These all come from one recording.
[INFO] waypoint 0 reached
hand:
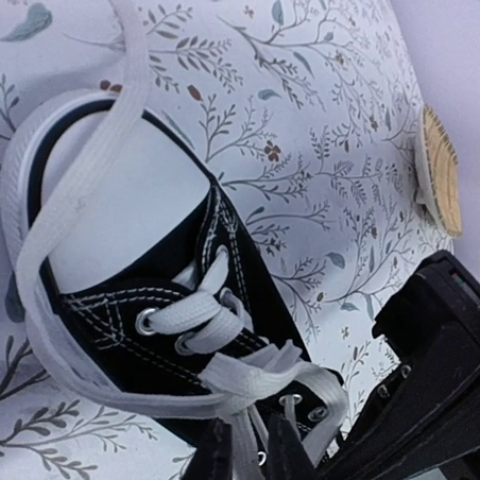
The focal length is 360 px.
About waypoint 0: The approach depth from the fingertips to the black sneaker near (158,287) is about 0.025 metres.
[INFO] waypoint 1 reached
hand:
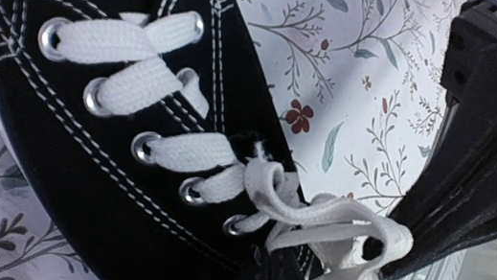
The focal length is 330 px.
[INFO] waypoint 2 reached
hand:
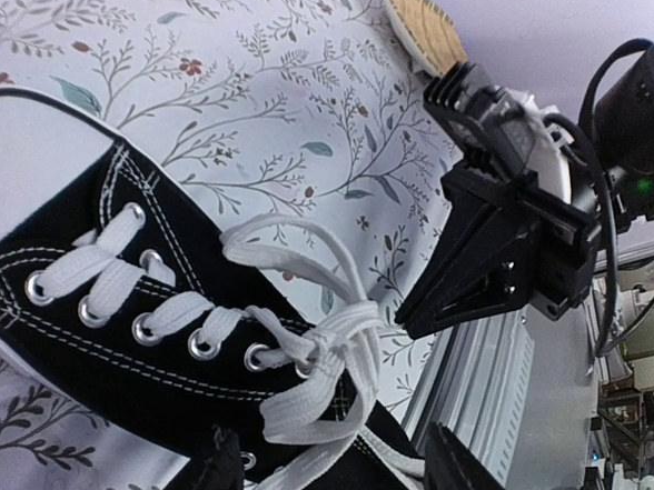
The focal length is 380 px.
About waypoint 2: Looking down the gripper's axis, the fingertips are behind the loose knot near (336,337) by 0.028 metres.
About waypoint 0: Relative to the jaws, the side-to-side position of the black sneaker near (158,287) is 0.027 metres left.
